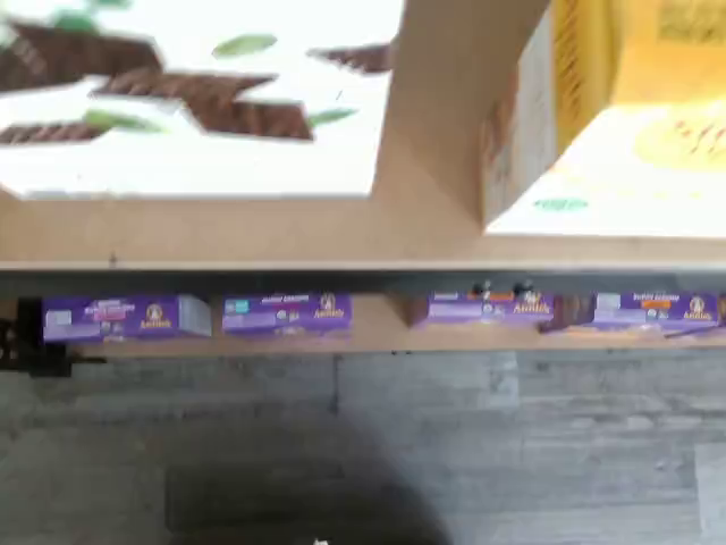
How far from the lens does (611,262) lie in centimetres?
29.0

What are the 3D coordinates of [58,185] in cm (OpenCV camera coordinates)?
(-12.1, -3.8, 26.5)

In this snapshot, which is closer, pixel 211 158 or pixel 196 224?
pixel 211 158

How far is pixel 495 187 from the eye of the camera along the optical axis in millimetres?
268

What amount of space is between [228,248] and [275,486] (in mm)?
769

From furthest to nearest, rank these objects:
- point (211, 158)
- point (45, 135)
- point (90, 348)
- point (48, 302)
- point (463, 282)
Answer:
point (90, 348), point (48, 302), point (463, 282), point (211, 158), point (45, 135)

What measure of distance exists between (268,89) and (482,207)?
133 millimetres

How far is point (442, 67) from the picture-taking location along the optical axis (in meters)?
0.30

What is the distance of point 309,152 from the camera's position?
23.1cm

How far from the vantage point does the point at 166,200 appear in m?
0.29

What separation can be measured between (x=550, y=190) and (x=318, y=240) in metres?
0.10

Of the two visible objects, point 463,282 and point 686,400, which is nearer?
point 463,282

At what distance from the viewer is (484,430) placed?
3.288ft

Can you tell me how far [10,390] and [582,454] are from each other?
2.747 ft

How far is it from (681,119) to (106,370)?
976 mm

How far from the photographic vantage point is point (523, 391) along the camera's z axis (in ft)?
3.32

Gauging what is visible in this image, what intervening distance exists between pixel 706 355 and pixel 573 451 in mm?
250

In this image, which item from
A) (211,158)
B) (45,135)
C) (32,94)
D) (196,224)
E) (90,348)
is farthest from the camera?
(90,348)

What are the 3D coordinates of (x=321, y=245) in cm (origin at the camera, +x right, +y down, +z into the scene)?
(-2.1, -1.6, 28.6)

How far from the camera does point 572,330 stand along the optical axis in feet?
2.87

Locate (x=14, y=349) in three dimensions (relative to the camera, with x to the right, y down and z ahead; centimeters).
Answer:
(-42.9, 7.7, 82.4)

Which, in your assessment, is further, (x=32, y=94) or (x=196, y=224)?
(x=196, y=224)

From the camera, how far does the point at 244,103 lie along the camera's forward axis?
0.19m
